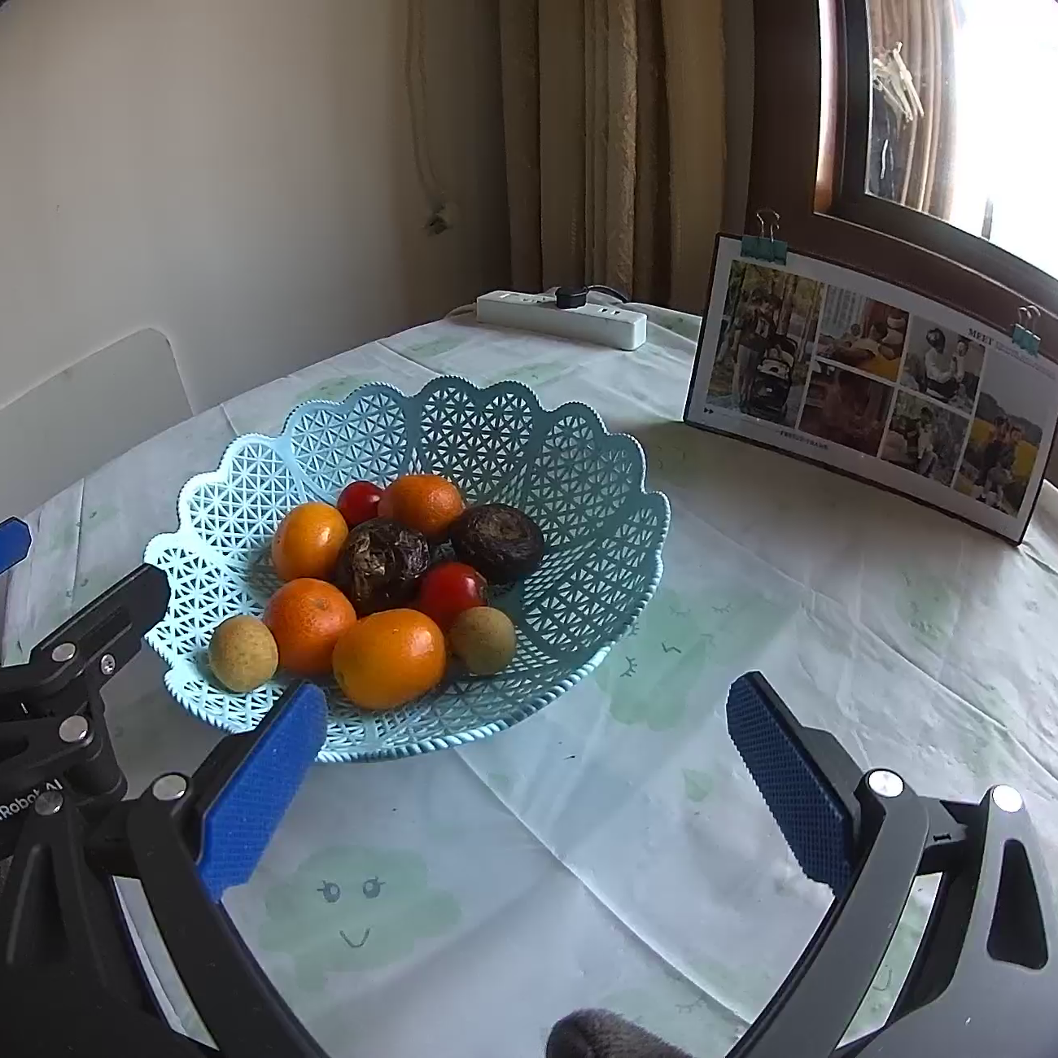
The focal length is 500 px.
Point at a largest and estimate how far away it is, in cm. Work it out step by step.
Pixel: (390, 657)
Endpoints: (373, 614), (407, 703)
Apparent size = sqrt((407 - 373)**2 + (703 - 614)**2) = 95 px
Actual size ~ 3.3 cm
Distance from the camera = focal length * actual size / apparent size = 500 * 3.3 / 95 = 17.4 cm
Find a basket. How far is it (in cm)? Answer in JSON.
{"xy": [555, 455], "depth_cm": 24.8}
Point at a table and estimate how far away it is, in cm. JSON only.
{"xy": [897, 651], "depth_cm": 18.8}
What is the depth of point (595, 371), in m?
0.405
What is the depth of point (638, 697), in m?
0.183
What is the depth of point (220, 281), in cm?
54.4
